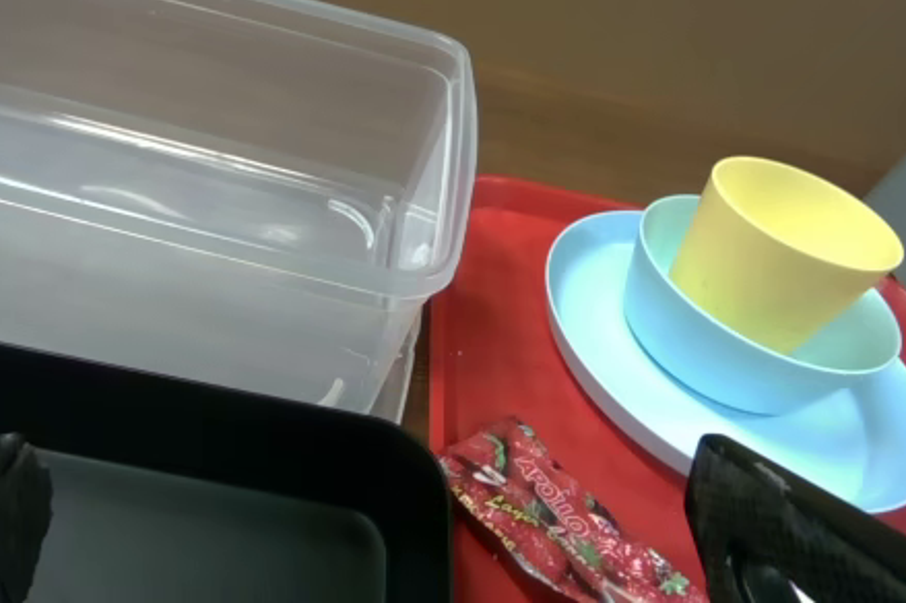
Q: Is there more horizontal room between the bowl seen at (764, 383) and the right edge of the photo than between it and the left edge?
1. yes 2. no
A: 2
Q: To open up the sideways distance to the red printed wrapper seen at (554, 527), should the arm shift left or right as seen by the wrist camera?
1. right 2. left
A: 2
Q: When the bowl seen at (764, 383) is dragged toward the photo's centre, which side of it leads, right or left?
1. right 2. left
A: 2
